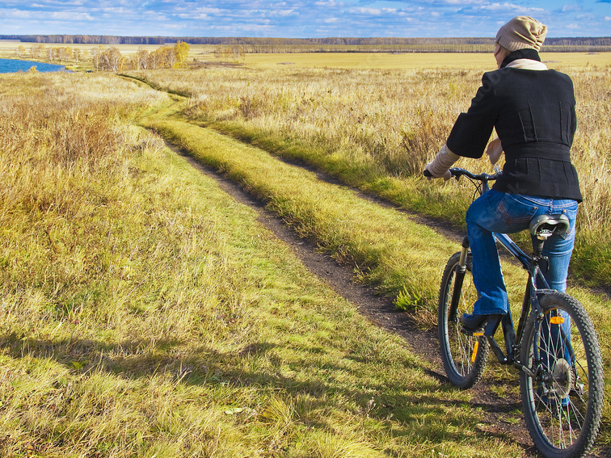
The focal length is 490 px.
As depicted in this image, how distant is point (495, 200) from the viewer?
3.05m

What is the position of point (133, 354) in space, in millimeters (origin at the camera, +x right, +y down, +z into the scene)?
(-1313, 956, 3709)

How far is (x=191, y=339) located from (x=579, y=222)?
5392mm

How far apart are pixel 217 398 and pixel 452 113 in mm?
10857

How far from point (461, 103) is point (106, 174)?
34.3ft

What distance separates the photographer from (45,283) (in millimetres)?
4533

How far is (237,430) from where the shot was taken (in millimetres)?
2924

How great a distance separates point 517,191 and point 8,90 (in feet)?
137

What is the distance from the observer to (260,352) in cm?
409

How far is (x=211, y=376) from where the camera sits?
3576 mm

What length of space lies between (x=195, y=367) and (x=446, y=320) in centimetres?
205

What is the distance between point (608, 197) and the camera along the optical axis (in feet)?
22.4

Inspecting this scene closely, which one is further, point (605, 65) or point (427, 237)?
point (605, 65)

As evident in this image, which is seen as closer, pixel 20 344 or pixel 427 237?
pixel 20 344

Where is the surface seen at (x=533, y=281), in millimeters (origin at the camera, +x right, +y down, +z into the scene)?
(1357, 312, 2988)

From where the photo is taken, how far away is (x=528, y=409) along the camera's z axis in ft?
10.1

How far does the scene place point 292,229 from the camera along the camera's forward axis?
25.7 ft

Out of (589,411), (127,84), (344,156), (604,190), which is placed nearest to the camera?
(589,411)

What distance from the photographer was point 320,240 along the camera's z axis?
7.22 m

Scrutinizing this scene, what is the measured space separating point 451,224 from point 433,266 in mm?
2296

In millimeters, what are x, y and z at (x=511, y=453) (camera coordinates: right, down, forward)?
(1242, 1359, 3051)

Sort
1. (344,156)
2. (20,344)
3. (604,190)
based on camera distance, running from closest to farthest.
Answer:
(20,344)
(604,190)
(344,156)
